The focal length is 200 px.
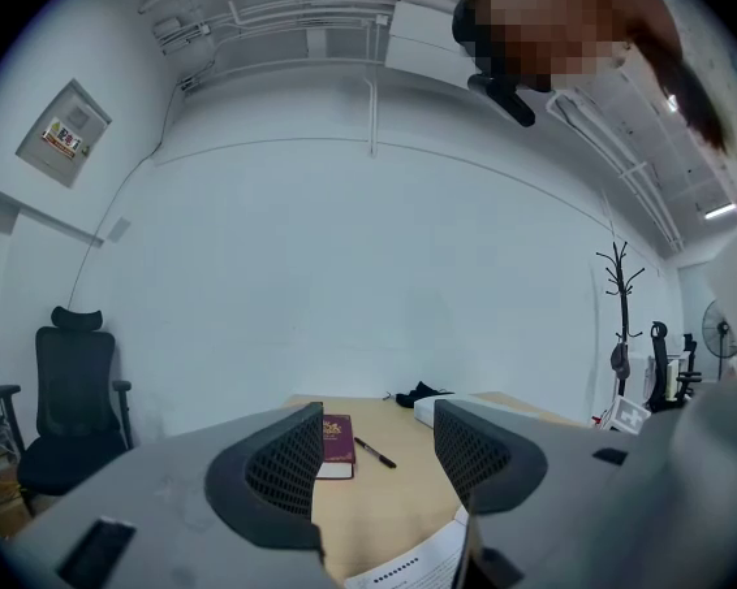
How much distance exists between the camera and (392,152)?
100.2 cm

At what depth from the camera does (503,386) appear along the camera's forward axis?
2.755 ft

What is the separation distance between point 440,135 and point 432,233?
77.9 centimetres

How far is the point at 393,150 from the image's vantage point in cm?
100.6

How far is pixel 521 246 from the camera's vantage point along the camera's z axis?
3.229ft

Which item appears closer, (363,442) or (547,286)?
(363,442)

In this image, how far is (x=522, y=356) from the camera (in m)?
0.875

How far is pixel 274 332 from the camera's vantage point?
2.605 ft

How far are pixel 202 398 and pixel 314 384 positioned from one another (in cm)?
57.7

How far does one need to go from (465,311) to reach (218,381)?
3.969ft

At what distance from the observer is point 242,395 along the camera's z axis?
28.82 inches

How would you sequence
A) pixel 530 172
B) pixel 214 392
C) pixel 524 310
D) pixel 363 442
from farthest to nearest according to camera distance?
1. pixel 530 172
2. pixel 524 310
3. pixel 214 392
4. pixel 363 442

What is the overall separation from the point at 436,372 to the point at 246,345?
859 millimetres

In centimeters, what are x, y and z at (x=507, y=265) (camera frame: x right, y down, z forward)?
(76.4, -16.9, 95.0)

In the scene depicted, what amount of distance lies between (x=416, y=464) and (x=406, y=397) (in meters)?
0.422

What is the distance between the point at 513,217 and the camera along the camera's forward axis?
3.326 feet

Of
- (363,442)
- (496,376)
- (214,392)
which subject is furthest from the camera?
(496,376)

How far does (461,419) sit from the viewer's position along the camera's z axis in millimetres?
65

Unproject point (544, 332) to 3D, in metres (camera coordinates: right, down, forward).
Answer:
(1.047, 0.211, 0.913)

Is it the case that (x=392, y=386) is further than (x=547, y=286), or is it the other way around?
(x=547, y=286)

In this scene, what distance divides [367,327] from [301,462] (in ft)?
2.539

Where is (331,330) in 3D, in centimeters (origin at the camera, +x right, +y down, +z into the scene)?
(-15.8, 15.4, 81.7)

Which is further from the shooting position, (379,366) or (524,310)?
(524,310)
